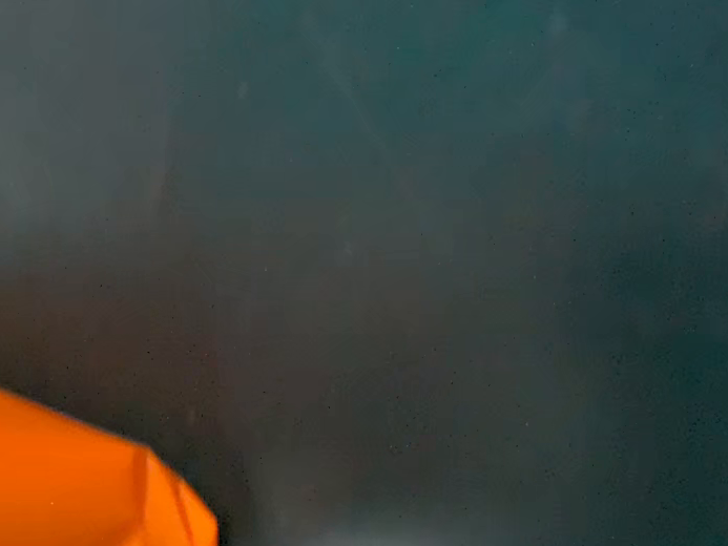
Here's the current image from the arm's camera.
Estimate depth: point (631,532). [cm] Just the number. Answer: 9.1
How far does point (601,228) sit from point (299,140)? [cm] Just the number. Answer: 4.1
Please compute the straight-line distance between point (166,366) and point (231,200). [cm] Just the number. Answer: 2.7
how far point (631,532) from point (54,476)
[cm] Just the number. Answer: 7.3
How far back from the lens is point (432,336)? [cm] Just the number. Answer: 10.0
